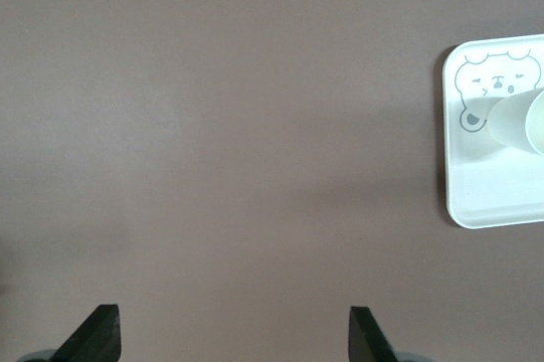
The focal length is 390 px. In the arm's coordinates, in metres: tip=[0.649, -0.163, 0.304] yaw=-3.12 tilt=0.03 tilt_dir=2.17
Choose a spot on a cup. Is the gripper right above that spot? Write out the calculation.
Cup: at (540, 130)
Where the gripper would land: (245, 201)
Gap right in the picture ≈ 0.338 m
Gap up in the picture ≈ 0.079 m
Picture right, in the arm's axes = (cos(yaw), sin(yaw)) = (cos(-3.12), sin(-3.12)) = (-1.000, -0.022)
Picture up, in the arm's axes = (-sin(yaw), cos(yaw)) = (0.022, -1.000)
Move = gap right × picture right + gap up × picture up = 0.338 × (-1.000, -0.022) + 0.079 × (0.022, -1.000) = (-0.336, -0.086) m
New position = tip + move = (0.649, -0.163) + (-0.336, -0.086) = (0.313, -0.249) m
Length of the move = √((-0.336)² + (-0.086)²) = 0.347 m
Lined up (within 0.02 m)? 0.347 ≥ 0.02, so no
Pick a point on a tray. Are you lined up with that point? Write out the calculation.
Tray: at (498, 184)
Where the gripper would land: (245, 201)
Gap right in the picture ≈ 0.308 m
Gap up in the picture ≈ 0.014 m
Picture right, in the arm's axes = (cos(yaw), sin(yaw)) = (cos(-3.12), sin(-3.12)) = (-1.000, -0.022)
Picture up, in the arm's axes = (-sin(yaw), cos(yaw)) = (0.022, -1.000)
Move = gap right × picture right + gap up × picture up = 0.308 × (-1.000, -0.022) + 0.014 × (0.022, -1.000) = (-0.308, -0.021) m
New position = tip + move = (0.649, -0.163) + (-0.308, -0.021) = (0.341, -0.184) m
Length of the move = √((-0.308)² + (-0.021)²) = 0.309 m
Lined up (within 0.02 m)? 0.309 ≥ 0.02, so no
